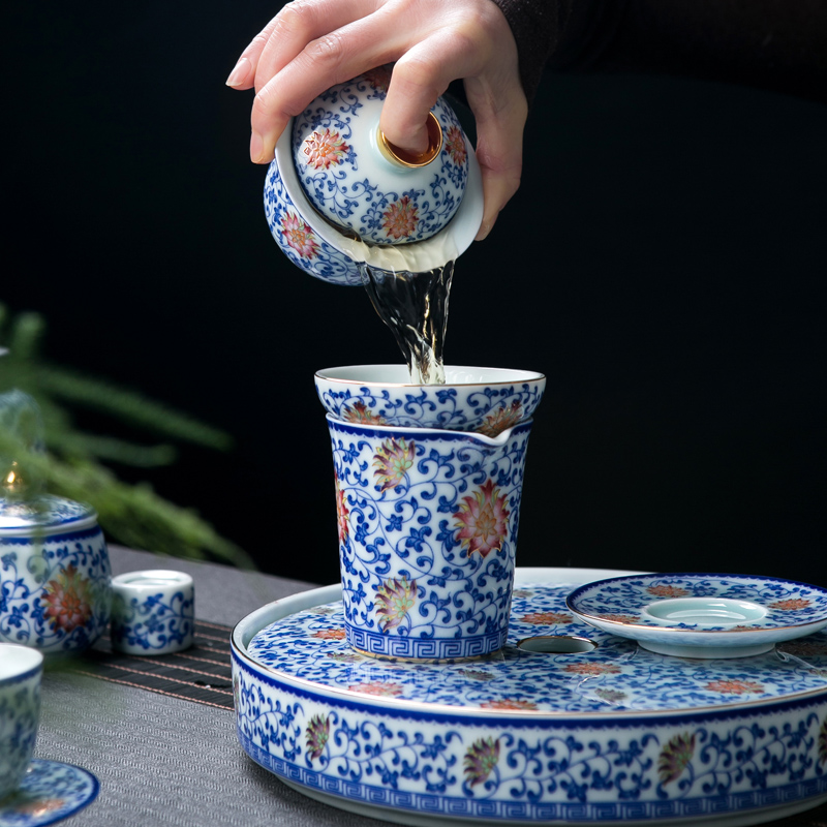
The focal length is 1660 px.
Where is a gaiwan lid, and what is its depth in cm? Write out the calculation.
Position in the image: (377, 165)
Opposite edges: (297, 116), (454, 213)
Size in the image = √((454 - 297)² + (213 - 116)²) = 185 px
Physical size ≈ 7.2 cm
Depth = focal length · physical size / size in the image = 1660 · 7.2 / 185 = 64.6 cm
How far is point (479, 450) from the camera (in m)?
0.59
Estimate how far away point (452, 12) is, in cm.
68.3
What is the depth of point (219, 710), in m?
0.66
